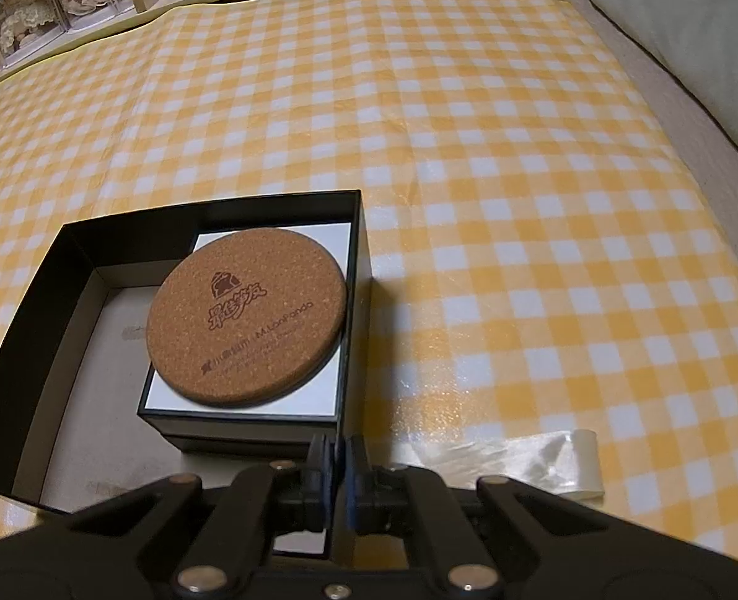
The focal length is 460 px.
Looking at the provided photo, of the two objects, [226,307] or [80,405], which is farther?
[80,405]

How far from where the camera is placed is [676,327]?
0.235 meters

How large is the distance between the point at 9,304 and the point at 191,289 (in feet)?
0.740

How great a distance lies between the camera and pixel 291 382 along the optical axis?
0.181m

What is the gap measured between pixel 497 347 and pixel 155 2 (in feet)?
2.304

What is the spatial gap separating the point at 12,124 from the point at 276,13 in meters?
0.382

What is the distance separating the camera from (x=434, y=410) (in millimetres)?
221

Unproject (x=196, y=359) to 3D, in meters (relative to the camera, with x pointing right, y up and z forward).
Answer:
(-0.074, -0.025, 0.186)

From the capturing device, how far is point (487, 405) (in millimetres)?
220

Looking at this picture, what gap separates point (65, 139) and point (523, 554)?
1.773 ft

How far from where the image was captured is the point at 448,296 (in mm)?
261

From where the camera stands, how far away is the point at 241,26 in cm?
48.4

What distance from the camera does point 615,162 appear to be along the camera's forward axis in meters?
0.313

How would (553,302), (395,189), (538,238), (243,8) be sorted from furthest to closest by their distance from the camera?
(243,8)
(395,189)
(538,238)
(553,302)

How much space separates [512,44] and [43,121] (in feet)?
1.801

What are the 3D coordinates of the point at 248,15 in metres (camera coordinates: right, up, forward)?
(-0.147, 0.371, 0.498)

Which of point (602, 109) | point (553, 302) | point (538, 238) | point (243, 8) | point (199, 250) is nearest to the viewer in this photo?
point (199, 250)

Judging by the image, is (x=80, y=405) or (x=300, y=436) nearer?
(x=300, y=436)

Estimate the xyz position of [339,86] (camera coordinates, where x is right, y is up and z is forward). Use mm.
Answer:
(-25, 195, 389)

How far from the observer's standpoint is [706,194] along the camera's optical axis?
0.979 feet

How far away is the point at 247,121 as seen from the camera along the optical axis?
376 mm

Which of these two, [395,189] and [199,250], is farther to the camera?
[395,189]

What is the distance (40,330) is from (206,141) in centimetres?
22.0
